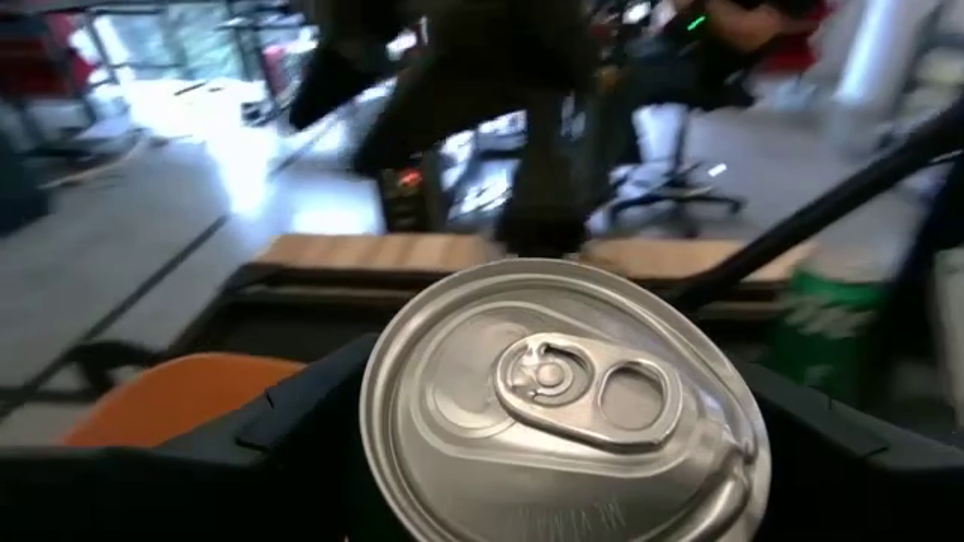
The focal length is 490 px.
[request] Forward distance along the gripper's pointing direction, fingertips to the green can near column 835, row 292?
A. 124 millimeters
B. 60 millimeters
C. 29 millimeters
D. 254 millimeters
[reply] D
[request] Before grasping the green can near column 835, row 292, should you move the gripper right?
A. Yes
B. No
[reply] A
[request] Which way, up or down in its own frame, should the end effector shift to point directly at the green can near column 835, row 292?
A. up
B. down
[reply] B
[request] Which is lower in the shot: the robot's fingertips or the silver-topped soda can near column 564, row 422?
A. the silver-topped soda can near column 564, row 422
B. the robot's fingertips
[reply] A
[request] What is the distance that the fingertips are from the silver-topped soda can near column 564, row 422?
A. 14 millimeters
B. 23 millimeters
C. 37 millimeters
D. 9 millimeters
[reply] C
